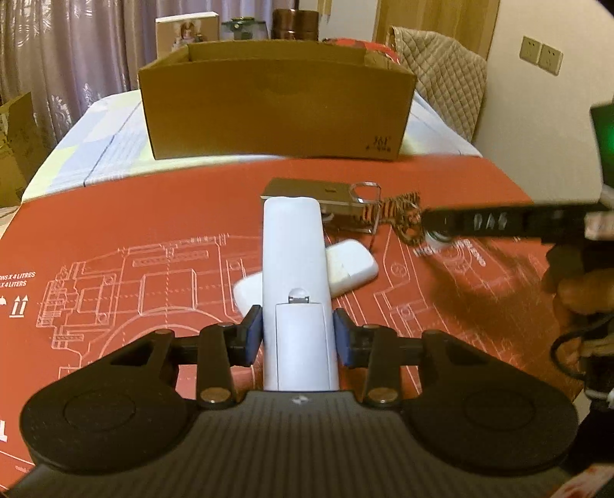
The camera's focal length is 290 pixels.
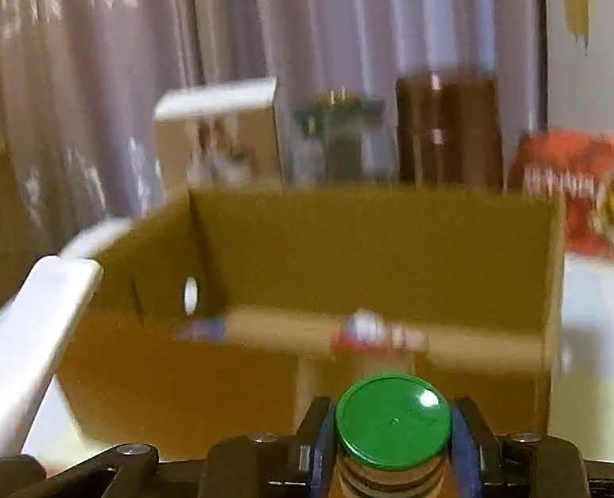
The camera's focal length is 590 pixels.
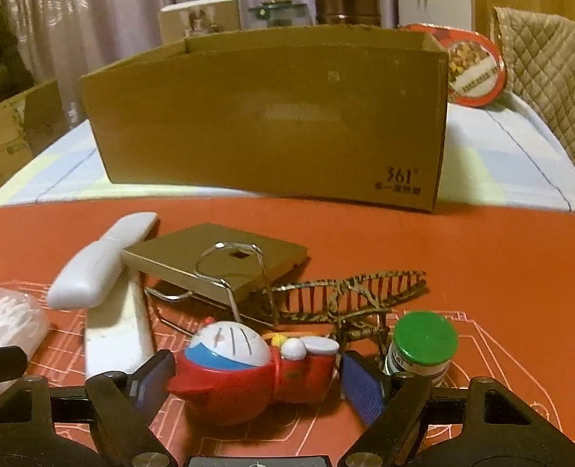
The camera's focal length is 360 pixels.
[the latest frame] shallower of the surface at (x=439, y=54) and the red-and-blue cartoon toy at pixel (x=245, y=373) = The red-and-blue cartoon toy at pixel (x=245, y=373).
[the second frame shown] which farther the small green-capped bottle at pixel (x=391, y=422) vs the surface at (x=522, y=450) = The small green-capped bottle at pixel (x=391, y=422).
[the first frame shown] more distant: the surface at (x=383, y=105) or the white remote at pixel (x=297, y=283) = The surface at (x=383, y=105).
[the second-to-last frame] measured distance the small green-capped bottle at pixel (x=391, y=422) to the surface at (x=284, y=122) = 21.5 in.
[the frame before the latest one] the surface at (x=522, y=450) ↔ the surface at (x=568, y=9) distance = 41.7 in.
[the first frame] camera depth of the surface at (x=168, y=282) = 8.3 in.
